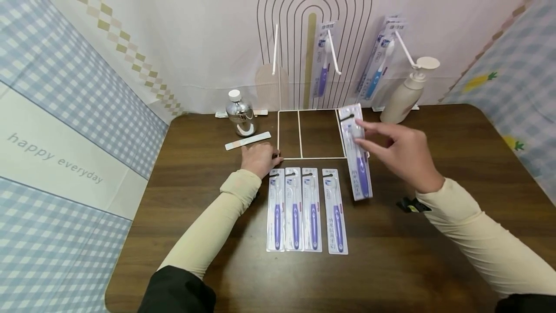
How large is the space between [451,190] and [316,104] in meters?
0.46

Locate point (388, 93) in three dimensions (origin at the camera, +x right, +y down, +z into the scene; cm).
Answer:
(34.9, -21.9, 64.3)

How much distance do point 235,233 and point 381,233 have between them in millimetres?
334

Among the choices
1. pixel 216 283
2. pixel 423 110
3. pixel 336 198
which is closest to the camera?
pixel 216 283

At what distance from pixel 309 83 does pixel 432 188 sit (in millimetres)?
425

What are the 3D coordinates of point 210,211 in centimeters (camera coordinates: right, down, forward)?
(-12.7, 11.7, 39.8)

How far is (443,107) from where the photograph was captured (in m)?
0.66

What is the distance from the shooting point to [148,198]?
1.814 feet

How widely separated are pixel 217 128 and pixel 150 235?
14.71 inches

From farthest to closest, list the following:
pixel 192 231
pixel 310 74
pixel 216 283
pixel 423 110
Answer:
pixel 423 110 → pixel 310 74 → pixel 216 283 → pixel 192 231

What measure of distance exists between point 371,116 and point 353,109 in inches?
12.67

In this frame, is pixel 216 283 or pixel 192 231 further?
pixel 216 283

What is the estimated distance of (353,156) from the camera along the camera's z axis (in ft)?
1.38

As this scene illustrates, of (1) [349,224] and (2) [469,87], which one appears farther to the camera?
(2) [469,87]

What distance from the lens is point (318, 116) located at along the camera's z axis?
68.7cm

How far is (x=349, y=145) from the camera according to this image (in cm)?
41.6

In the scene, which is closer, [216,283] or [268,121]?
[216,283]

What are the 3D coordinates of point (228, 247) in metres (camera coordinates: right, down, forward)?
(-0.111, 0.229, 0.475)

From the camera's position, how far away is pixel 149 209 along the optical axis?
534mm

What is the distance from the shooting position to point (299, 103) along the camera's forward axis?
67.7 cm

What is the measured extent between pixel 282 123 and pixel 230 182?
12.28 inches

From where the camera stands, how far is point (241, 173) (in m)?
0.46

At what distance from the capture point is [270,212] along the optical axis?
1.673 feet
